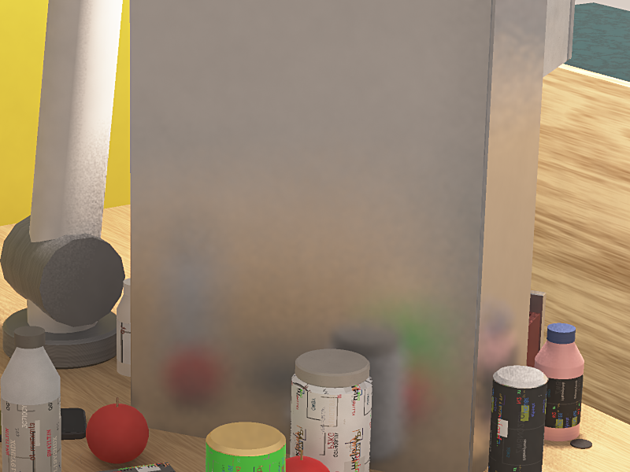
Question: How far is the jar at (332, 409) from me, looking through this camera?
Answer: 2.01 m

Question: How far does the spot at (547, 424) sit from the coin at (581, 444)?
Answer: 0.04 m

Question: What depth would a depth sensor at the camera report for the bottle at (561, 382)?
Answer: 2.17 m

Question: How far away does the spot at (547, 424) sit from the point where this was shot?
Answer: 2.18 m

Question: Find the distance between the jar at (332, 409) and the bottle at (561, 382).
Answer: 0.29 m

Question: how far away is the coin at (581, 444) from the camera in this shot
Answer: 2.18 m

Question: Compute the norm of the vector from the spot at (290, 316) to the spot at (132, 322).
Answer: 0.18 m

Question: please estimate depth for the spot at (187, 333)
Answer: 2.14 m

